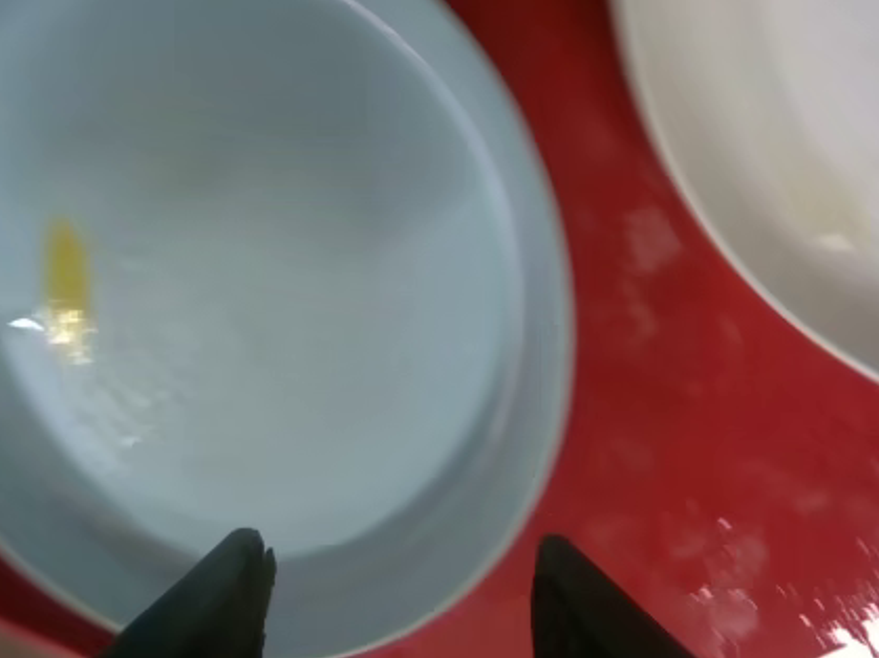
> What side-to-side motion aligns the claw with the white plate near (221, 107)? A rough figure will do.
0.04 metres to the left
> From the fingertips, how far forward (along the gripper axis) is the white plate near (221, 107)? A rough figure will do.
0.10 metres
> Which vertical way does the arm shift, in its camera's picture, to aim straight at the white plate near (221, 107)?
Up
